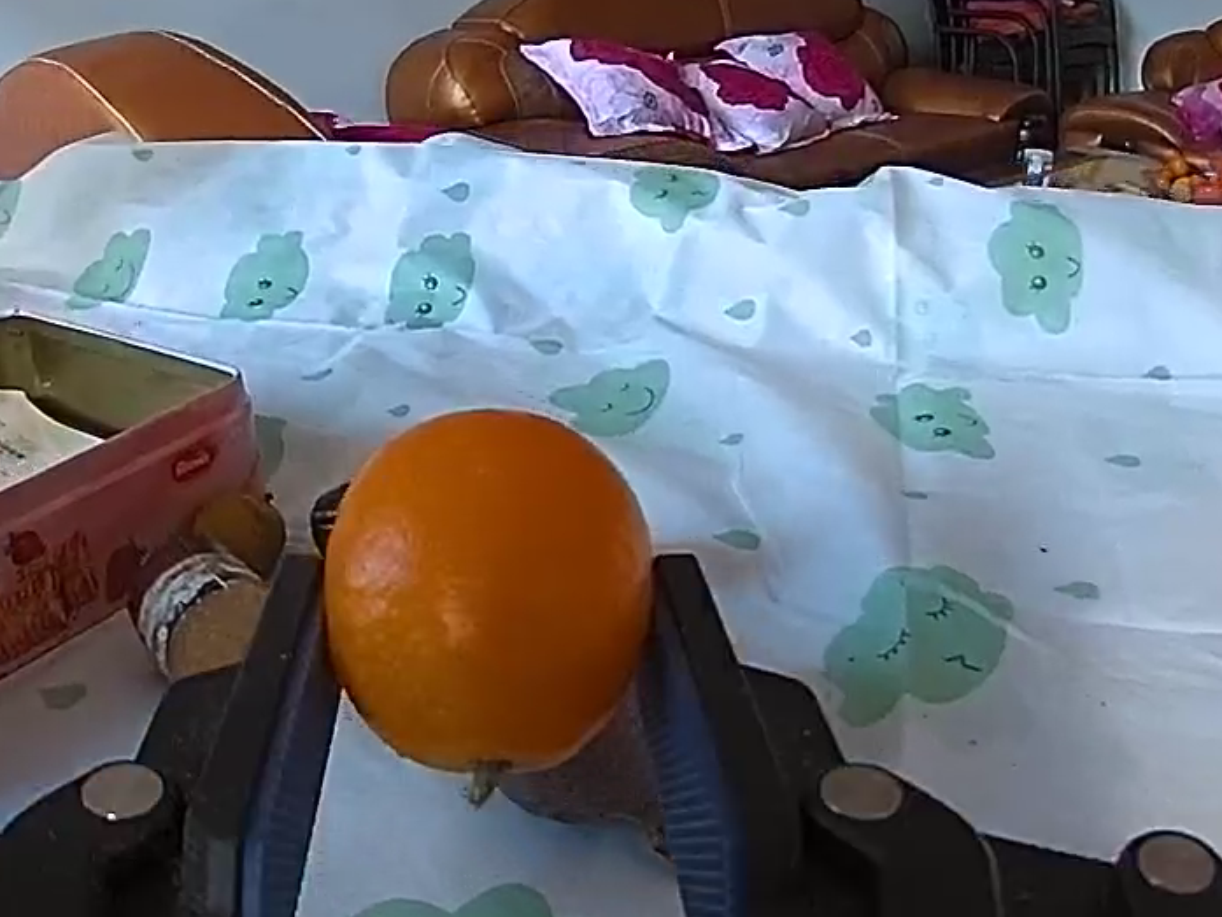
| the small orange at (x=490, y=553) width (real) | 3.3 centimeters. |
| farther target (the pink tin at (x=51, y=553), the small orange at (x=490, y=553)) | The pink tin. |
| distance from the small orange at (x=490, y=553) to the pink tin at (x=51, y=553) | 21.0 centimeters. |
